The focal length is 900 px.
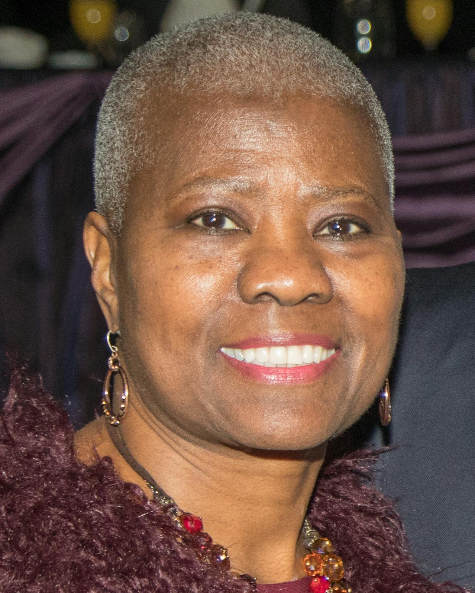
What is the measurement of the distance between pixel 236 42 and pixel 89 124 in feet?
3.67

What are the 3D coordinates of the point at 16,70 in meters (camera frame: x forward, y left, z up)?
(2.38, 0.58, 0.60)

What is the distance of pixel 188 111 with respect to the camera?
1.30 metres

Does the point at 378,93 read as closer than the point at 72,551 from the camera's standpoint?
No

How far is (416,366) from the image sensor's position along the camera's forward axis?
1839 millimetres

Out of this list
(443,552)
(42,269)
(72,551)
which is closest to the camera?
(72,551)

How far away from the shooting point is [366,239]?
1364 mm

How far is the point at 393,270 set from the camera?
1379 millimetres

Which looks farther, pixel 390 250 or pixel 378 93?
pixel 378 93

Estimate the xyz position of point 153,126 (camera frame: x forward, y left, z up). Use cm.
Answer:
(133, 12, 25)

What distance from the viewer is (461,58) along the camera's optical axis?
2.56 metres

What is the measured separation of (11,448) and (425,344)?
3.00ft

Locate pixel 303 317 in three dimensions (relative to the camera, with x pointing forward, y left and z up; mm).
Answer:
(1248, -92, -29)

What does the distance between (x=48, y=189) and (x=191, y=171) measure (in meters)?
1.23

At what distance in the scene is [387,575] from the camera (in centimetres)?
152

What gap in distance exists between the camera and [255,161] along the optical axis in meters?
1.26

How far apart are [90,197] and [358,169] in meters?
1.25

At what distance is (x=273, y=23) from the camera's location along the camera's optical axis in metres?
1.44

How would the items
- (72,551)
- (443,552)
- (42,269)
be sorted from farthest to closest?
(42,269) > (443,552) > (72,551)

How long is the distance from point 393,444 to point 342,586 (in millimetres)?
377

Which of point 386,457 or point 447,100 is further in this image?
point 447,100

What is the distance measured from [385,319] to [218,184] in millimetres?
325

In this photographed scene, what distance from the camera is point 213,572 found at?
50.1 inches
